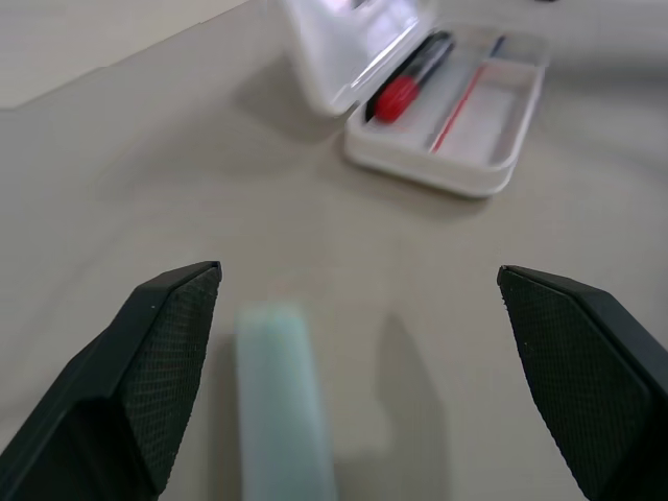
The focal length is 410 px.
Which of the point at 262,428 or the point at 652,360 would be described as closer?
the point at 652,360

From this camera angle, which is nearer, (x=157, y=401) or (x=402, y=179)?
(x=157, y=401)

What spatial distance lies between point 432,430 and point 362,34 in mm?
208

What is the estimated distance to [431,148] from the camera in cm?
22.6

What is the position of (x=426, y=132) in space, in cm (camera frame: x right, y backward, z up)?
(5.4, -23.8, 7.0)

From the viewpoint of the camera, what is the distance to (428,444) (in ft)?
0.401

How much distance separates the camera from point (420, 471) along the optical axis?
4.60 inches

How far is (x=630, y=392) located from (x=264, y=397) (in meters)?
0.091

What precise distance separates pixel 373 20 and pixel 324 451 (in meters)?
0.231

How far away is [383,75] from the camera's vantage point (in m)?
0.247

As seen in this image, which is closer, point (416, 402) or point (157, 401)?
point (157, 401)

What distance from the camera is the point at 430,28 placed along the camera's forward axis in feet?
0.990

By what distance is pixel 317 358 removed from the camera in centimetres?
14.0

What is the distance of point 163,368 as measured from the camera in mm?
68

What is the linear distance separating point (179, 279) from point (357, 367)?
7.7 centimetres

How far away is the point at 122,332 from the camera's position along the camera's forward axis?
0.064m

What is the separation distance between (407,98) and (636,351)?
21.4 cm

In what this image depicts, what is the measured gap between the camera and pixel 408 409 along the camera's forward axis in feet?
0.425

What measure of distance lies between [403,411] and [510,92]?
23.1 centimetres

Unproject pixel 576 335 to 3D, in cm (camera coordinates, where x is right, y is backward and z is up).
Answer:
(4.2, -7.1, -1.4)

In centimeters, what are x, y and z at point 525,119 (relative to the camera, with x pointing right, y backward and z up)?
(11.2, -23.7, 7.8)

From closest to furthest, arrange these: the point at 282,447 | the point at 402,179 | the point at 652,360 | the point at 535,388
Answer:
the point at 652,360 < the point at 535,388 < the point at 282,447 < the point at 402,179

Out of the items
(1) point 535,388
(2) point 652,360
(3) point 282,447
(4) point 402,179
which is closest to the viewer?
(2) point 652,360
